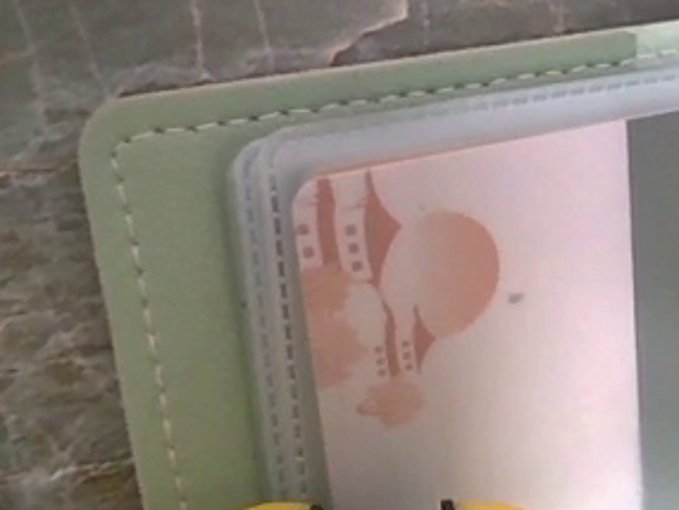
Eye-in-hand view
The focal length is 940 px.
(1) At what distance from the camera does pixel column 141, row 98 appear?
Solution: Its depth is about 8.7 centimeters.
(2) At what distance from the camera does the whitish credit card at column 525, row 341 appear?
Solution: Its depth is about 10.4 centimeters.
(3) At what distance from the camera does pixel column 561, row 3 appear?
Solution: Its depth is about 9.9 centimeters.
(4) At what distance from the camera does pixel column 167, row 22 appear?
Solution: Its depth is about 8.6 centimeters.
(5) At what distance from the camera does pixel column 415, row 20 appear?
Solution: Its depth is about 9.4 centimeters.
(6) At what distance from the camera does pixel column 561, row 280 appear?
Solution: Its depth is about 10.3 centimeters.
